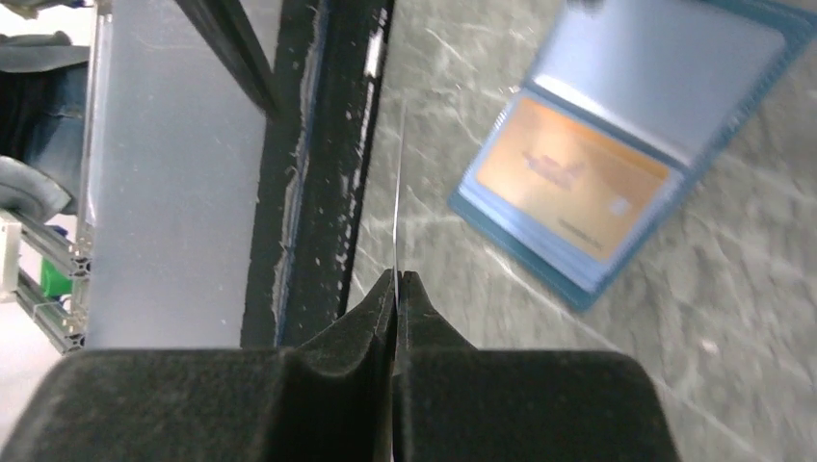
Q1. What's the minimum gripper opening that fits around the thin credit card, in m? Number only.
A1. 0.055

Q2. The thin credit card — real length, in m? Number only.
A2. 0.085

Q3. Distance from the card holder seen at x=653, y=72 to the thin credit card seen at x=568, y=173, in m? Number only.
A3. 0.060

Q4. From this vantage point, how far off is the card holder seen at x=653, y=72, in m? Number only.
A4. 0.198

